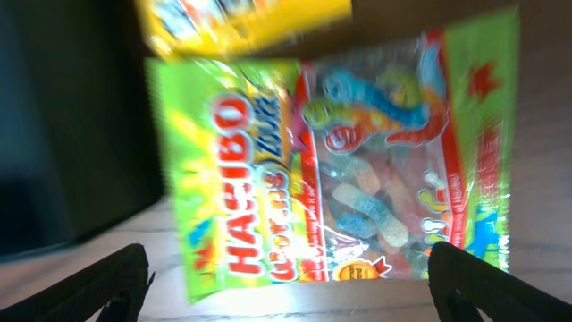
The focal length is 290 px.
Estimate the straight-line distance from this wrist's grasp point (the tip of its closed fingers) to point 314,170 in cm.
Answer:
7.6

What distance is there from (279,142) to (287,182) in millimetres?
23

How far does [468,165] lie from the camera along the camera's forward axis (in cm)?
15.2

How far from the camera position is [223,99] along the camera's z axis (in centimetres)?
16.3

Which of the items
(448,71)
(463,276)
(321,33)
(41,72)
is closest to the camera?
(463,276)

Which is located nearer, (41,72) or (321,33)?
(41,72)

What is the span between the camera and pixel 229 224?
0.562 ft

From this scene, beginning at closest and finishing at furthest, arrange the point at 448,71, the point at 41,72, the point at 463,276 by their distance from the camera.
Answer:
1. the point at 463,276
2. the point at 41,72
3. the point at 448,71

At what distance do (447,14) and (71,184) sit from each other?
0.214 m

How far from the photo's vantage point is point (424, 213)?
0.158m

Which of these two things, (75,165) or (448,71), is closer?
(75,165)

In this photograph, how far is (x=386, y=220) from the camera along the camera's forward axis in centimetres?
16.1

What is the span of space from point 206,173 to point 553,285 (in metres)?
0.229

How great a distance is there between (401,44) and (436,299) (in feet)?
0.409

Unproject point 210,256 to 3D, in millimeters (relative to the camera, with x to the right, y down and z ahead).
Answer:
(-45, 59, 177)

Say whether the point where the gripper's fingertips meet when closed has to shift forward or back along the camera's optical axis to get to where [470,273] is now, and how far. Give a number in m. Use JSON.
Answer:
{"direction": "back", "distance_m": 0.020}

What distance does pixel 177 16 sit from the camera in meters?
0.161

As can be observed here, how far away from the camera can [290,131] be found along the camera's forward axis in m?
0.163

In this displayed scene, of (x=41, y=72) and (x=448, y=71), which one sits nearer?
(x=41, y=72)

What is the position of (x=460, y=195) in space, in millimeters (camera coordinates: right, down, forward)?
(95, 19, 155)

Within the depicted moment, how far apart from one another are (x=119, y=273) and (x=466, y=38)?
0.586 ft

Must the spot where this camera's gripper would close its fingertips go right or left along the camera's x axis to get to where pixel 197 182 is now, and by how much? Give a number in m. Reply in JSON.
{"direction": "left", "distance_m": 0.050}

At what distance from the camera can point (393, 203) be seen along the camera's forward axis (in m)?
0.159

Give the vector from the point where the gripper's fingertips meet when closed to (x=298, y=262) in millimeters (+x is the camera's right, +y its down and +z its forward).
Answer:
(9, 25, 74)

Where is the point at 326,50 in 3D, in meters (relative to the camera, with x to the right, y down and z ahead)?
(0.026, -0.066, 0.174)

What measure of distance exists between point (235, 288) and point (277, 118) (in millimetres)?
109

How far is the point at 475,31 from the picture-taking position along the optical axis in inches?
5.69
